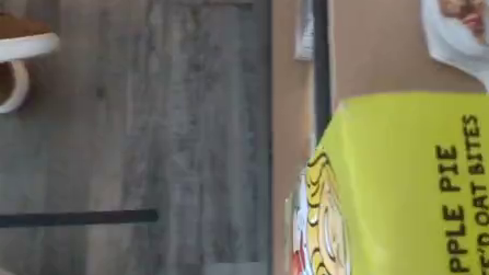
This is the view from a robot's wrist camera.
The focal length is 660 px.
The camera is 298 millimetres above the table.
